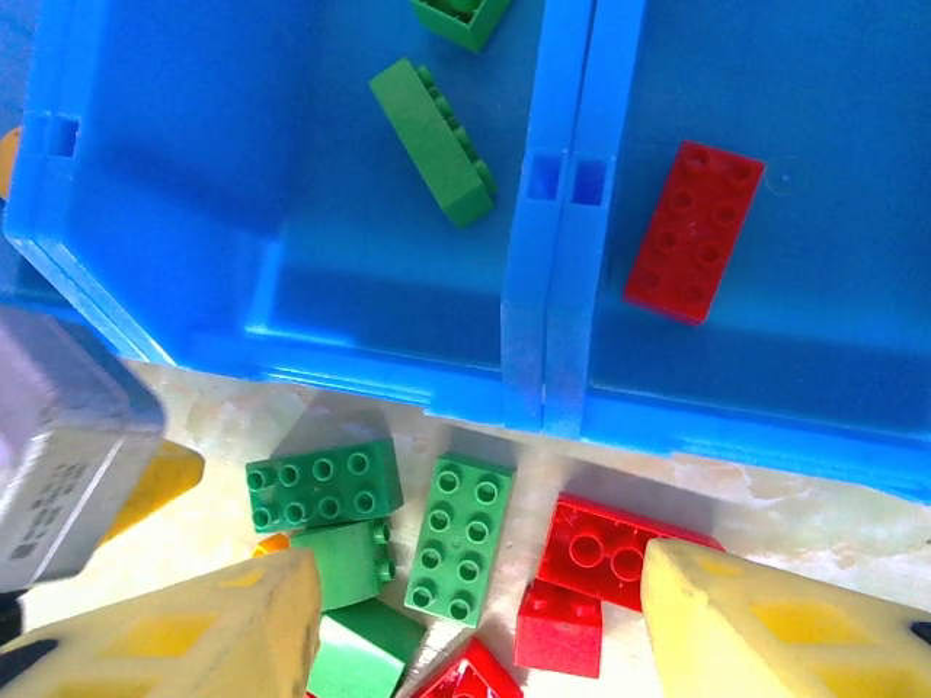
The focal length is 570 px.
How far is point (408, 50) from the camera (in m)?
0.261
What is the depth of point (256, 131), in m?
0.246
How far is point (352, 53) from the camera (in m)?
0.267
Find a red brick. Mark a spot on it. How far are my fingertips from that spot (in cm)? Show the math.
Where the fingertips would meet: pixel (480, 571), depth ~ 9.3 cm
Red brick: pixel (696, 230), depth ~ 21.3 cm
Ahead = object depth - fingertip depth = 21.3 - 9.3 = 12.0 cm
Right of the fingertips ~ 8.4 cm
Down from the fingertips ~ -8.2 cm
Distance = sqrt(ahead**2 + right**2 + down**2) = sqrt(12.0**2 + 8.4**2 + (-8.2)**2) = 16.8 cm
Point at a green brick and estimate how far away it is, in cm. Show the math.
Location: (460, 541)
Opposite edges: (439, 617), (477, 460)
Size in the image = sqrt((477 - 439)**2 + (617 - 460)**2) = 162 px
Physical size ~ 6.5 cm
Distance = focal length * physical size / size in the image = 570 * 6.5 / 162 = 22.9 cm
